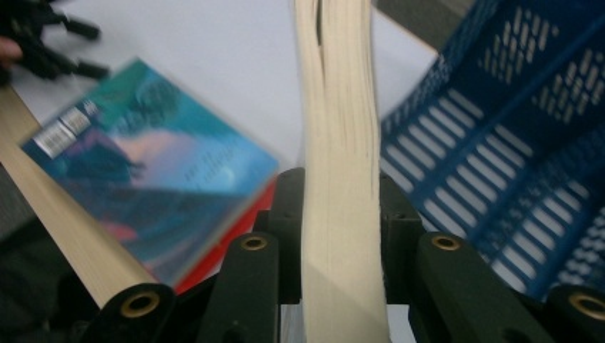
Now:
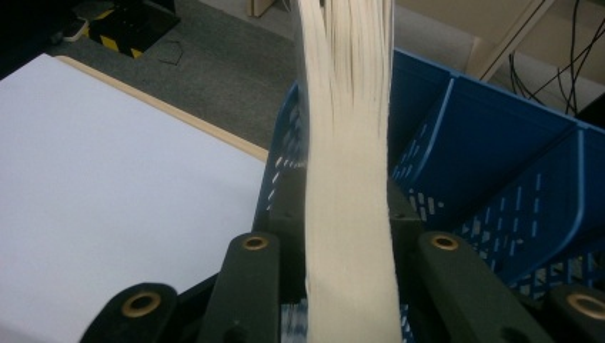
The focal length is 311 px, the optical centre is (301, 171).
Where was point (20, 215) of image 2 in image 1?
[220, 31]
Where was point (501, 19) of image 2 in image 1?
out of view
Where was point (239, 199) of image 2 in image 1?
[392, 66]
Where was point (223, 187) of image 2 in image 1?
[380, 54]
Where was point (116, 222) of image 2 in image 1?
[288, 55]
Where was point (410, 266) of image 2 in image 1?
on the gripper
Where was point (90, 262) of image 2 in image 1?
[266, 76]
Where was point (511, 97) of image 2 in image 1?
out of view
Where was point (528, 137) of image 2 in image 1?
out of view
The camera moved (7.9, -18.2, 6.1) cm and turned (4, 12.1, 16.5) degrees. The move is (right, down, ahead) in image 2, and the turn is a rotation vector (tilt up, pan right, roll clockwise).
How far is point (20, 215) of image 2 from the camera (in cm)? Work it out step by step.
Match in image 1: (220, 31)
Lens distortion: small
Without the rotation = (220, 31) rotated by (-4, -12.1, -16.5) degrees = (111, 84)
Parallax in y = 84 - 215 = -131 px
Pixels from centre = 84 - 171 = -87 px
Depth = (focal length × move down - pixels from centre × move ahead) / parallax = (311 × (-18.2) - (-87) × 6.1) / (-131) = (-5660.2 - (-530.7)) / (-131) = -5129.5 / (-131) = 39.2 cm
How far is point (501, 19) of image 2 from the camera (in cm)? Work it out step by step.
Match in image 1: out of view, so can't triangulate
Depth by eye ≈ 118.7 cm
